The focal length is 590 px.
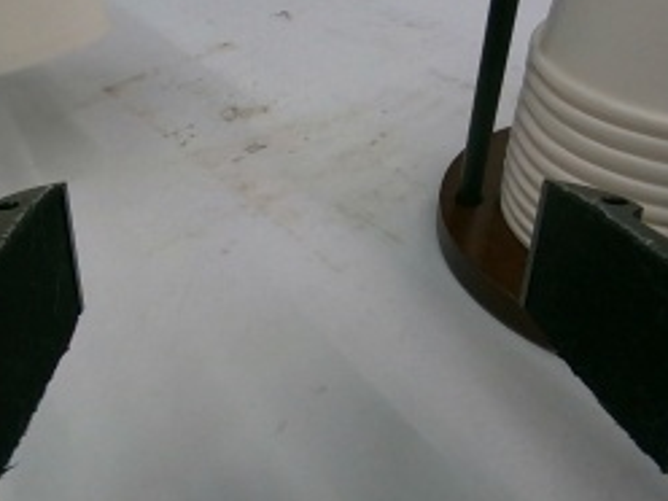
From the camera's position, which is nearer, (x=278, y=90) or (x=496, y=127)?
(x=496, y=127)

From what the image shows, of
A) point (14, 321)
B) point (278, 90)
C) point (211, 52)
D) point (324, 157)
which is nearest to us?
point (14, 321)

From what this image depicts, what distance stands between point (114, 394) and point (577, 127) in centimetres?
12.9

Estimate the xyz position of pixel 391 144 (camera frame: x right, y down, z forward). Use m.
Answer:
(0.022, -0.041, 0.231)

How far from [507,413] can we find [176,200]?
129 millimetres

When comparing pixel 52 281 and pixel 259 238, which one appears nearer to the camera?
pixel 52 281

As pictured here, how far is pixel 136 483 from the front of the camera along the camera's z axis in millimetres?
128

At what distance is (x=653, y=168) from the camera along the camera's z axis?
0.13 metres

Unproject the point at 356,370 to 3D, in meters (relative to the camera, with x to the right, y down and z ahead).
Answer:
(0.005, 0.031, 0.152)

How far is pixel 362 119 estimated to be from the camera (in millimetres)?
245

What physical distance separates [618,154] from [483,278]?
46mm

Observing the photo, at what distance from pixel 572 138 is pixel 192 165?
0.449 ft

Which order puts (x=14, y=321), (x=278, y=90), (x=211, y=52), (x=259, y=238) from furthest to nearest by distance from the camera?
(x=211, y=52) > (x=278, y=90) > (x=259, y=238) > (x=14, y=321)

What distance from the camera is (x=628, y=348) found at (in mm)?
87

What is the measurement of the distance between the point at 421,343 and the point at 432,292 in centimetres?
1.9

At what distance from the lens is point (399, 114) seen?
0.25 m

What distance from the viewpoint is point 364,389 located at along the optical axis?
0.15 metres

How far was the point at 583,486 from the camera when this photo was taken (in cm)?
13.0

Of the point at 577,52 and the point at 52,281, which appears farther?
the point at 577,52

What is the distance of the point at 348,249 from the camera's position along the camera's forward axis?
0.19 meters

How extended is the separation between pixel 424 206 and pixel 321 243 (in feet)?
0.12

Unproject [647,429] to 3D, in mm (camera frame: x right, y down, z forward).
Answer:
(41, 24, 84)

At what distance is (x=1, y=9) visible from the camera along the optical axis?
169 millimetres
